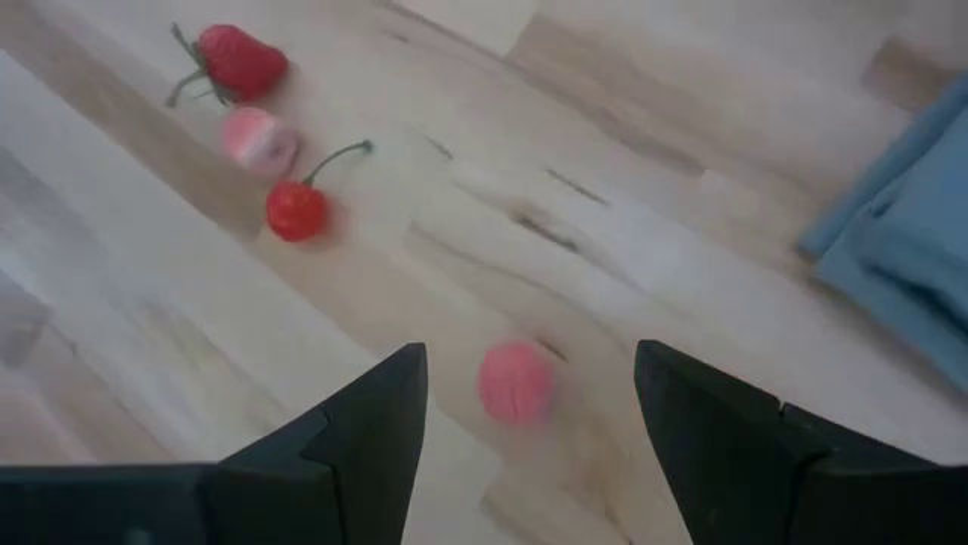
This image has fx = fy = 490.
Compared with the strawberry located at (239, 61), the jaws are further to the right in the image.
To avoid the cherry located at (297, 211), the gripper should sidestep right.
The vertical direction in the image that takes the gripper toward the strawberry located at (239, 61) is up.
